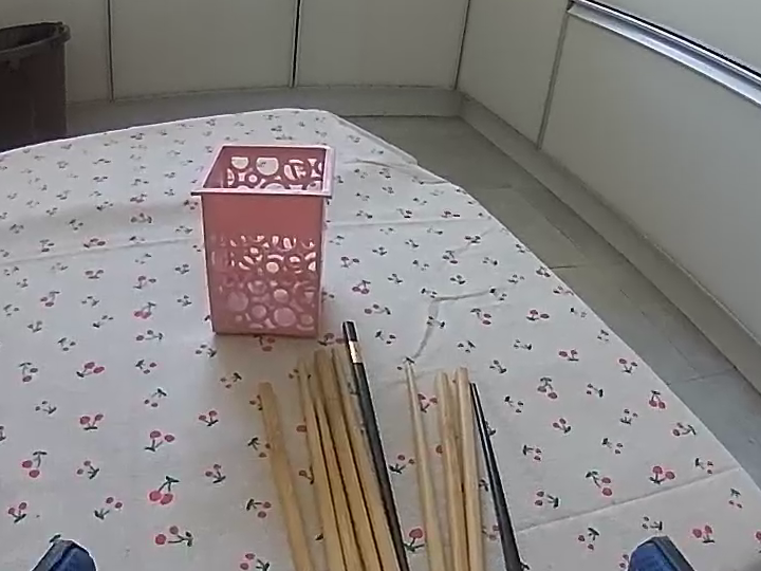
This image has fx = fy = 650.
Can you estimate how wide the pink perforated holder at pixel (x=263, y=194) actually is, in cm?
It measures about 6.9 cm.
I'd like the real length of the pink perforated holder at pixel (x=263, y=194), please. Measure in cm.
Roughly 12.2 cm at its longest.
Where along the depth axis is the dark bin at pixel (x=5, y=79), counting from the camera, in cm?
Its depth is about 89.5 cm.
